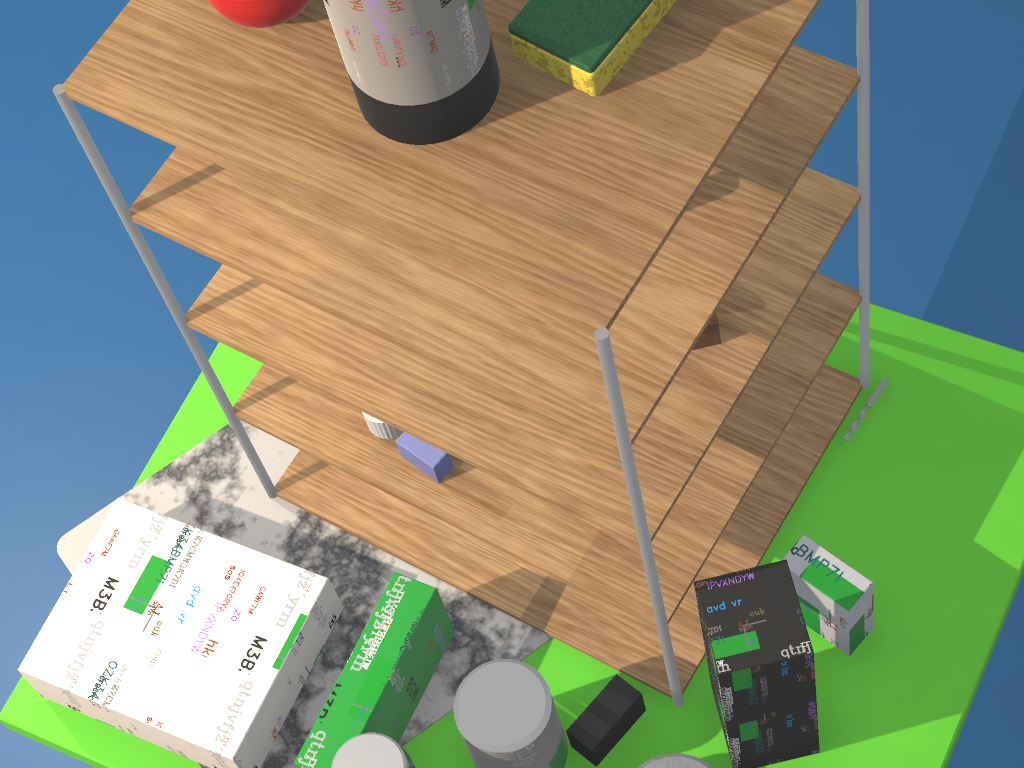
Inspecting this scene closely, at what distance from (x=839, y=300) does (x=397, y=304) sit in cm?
43.5

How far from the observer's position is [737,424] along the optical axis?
66.54 inches

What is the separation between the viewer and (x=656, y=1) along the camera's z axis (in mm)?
1331

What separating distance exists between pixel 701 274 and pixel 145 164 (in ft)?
5.879

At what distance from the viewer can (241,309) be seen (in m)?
1.633

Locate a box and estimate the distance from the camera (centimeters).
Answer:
(760,664), 153.6 centimeters

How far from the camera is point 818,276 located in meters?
1.743

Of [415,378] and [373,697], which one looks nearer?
[415,378]

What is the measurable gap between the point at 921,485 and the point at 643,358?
1.604 feet

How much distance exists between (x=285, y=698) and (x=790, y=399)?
1.529 ft

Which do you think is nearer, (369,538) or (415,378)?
(415,378)

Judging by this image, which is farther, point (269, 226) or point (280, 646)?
point (280, 646)

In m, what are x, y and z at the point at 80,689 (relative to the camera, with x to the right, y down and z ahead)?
(-0.341, 0.242, 1.757)

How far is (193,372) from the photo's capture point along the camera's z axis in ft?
9.545

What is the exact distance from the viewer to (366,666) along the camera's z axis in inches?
66.95

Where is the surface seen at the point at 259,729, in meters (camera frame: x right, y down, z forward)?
(-0.198, 0.271, 1.741)

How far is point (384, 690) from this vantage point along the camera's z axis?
66.56 inches

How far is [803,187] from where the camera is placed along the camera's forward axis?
63.63 inches
